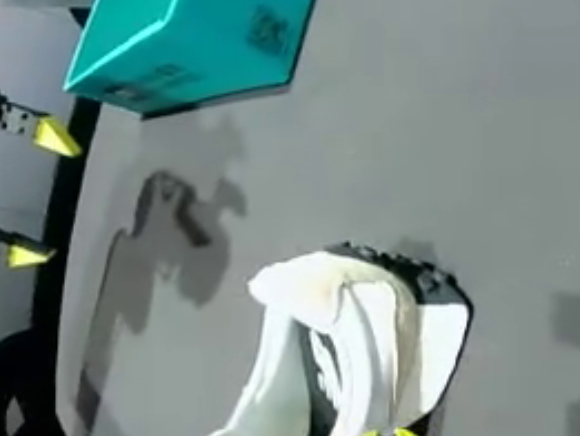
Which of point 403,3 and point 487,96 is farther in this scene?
point 403,3

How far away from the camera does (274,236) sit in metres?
0.416

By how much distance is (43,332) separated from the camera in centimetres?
230.2

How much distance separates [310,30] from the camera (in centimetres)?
44.1

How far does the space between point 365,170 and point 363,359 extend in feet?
0.555

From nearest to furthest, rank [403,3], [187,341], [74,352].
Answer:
[403,3]
[187,341]
[74,352]

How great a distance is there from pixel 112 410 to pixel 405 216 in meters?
0.562

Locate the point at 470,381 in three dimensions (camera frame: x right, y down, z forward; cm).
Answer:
(10.6, 9.8, 25.6)

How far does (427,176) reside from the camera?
307 mm

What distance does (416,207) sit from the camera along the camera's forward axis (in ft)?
1.016

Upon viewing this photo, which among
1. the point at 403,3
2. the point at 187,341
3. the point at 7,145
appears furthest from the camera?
the point at 7,145

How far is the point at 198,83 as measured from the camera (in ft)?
1.620

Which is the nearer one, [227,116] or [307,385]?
[307,385]

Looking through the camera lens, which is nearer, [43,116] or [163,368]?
[43,116]

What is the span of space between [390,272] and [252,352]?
203 mm

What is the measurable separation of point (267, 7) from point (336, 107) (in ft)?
0.407

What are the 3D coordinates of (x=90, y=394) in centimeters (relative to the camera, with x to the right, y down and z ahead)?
(-35.8, 28.9, 72.4)

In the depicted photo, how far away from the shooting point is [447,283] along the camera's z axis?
268 millimetres

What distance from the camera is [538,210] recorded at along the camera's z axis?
24.4 centimetres

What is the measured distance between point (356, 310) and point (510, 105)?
0.165 metres

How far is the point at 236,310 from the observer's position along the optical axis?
0.438m

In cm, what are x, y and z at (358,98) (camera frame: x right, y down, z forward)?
(5.3, -9.7, 37.1)

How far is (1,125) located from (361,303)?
1.037 ft
